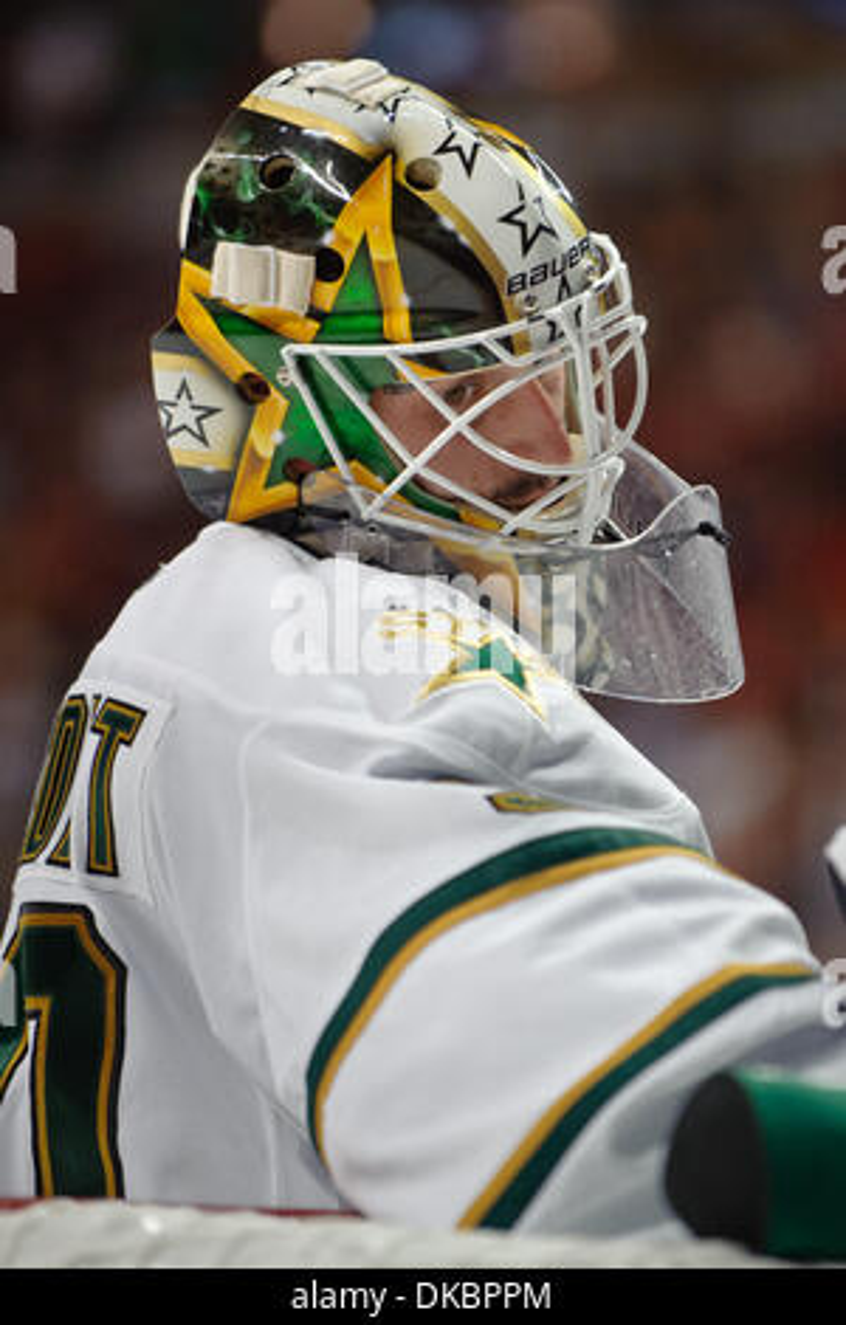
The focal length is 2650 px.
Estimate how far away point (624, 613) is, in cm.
168.8
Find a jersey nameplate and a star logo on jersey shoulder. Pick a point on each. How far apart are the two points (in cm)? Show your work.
Jersey nameplate: pixel (94, 790), depth: about 140.1 cm
Star logo on jersey shoulder: pixel (475, 655), depth: about 133.7 cm
Difference in the image plane: about 21.2 cm
Depth difference = 140.1 - 133.7 = 6.4 cm
Distance = sqrt(difference in the image plane^2 + depth difference^2) = sqrt(21.2^2 + 6.4^2) = 22.1 cm
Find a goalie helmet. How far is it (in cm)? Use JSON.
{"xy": [418, 314], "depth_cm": 151.4}
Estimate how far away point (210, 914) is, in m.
1.31
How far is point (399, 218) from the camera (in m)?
1.52
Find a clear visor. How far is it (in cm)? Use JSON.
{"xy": [602, 590], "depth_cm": 166.6}
